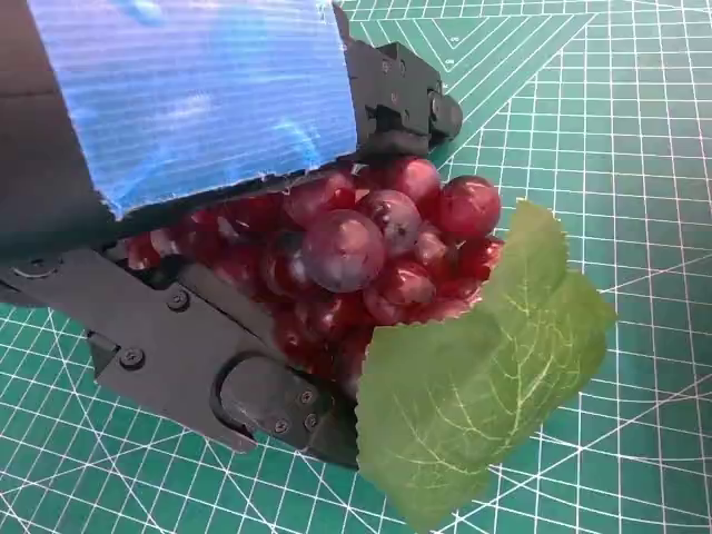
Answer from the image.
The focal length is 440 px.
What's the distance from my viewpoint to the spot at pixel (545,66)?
around 7.3 inches
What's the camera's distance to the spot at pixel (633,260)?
around 5.3 inches
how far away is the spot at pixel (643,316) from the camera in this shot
around 4.9 inches
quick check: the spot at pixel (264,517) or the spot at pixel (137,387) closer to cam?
the spot at pixel (137,387)
